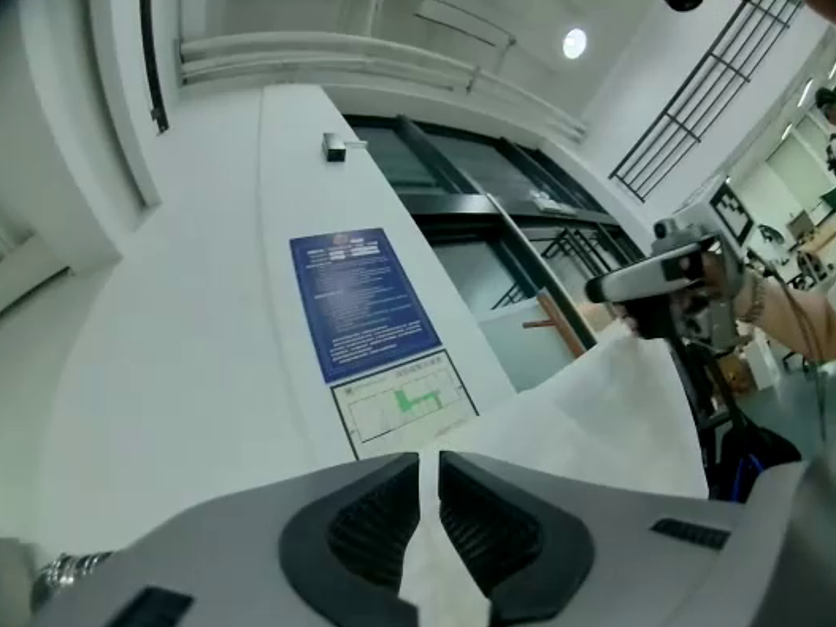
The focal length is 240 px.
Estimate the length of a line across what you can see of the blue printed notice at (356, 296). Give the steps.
Physical span ≈ 28.9 cm
Endpoints: (306, 312), (408, 280)
Apparent span = √((408 − 306)² + (312 − 280)²) = 107 px
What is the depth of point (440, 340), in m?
0.63
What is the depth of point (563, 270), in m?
1.78
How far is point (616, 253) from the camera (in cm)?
227.9
